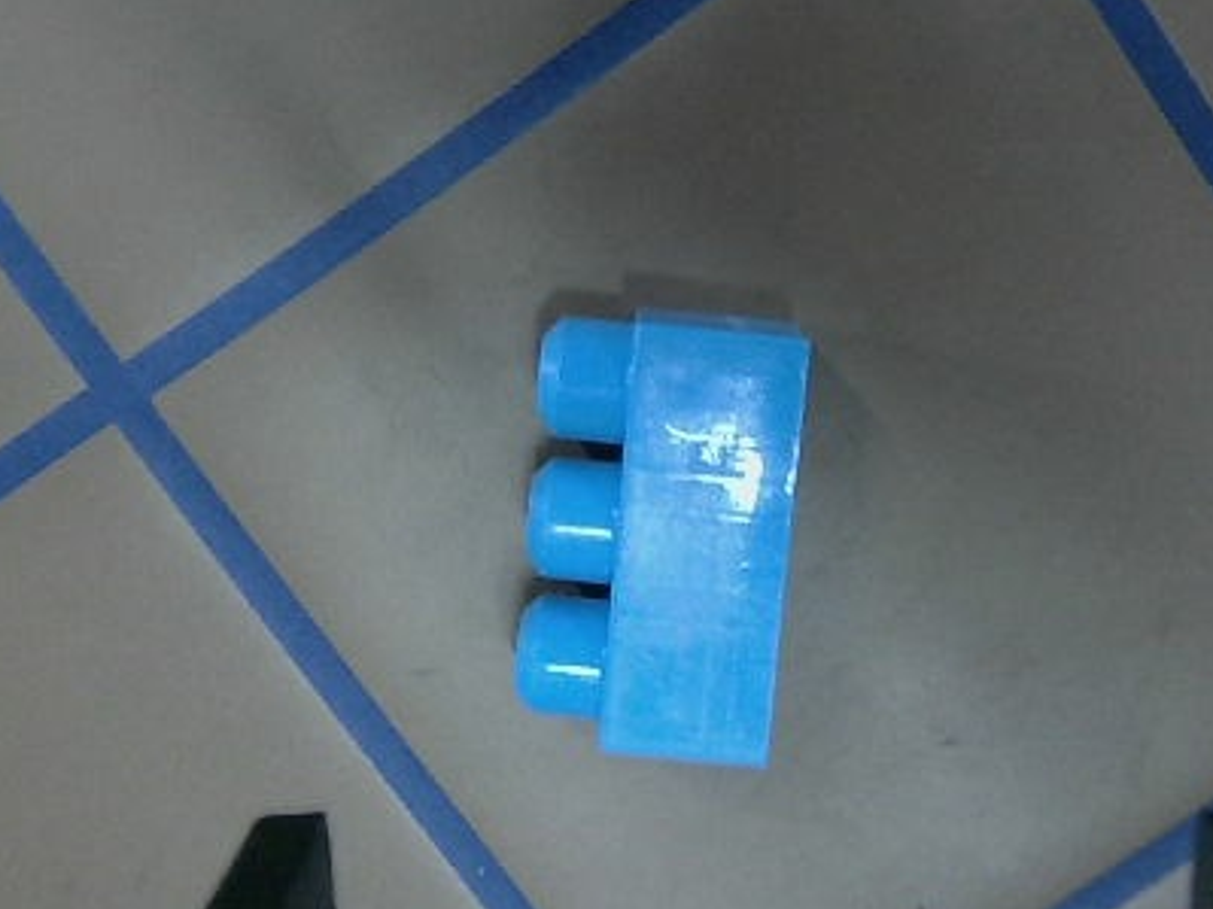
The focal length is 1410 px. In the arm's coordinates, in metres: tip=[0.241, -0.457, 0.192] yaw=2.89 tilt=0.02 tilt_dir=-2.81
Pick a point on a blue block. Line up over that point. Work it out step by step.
Blue block: at (676, 527)
Spot straight below the gripper: (713, 538)
Error right in the image ≈ -0.008 m
Error up in the image ≈ 0.002 m
Image right, in the arm's axes = (cos(yaw), sin(yaw)) = (cos(2.89), sin(2.89)) = (-0.969, 0.249)
Image up, in the arm's axes = (-sin(yaw), cos(yaw)) = (-0.249, -0.969)
Move = error right · image right + error up · image up = -0.008 · (-0.969, 0.249) + 0.002 · (-0.249, -0.969) = (0.007, -0.004) m
Goal = tip + move = (0.241, -0.457) + (0.007, -0.004) = (0.248, -0.461) m
Distance to move = √(0.007² + (-0.004)²) = 0.008 m
Lined up before moving (within 0.02 m)? 0.008 < 0.02, so yes
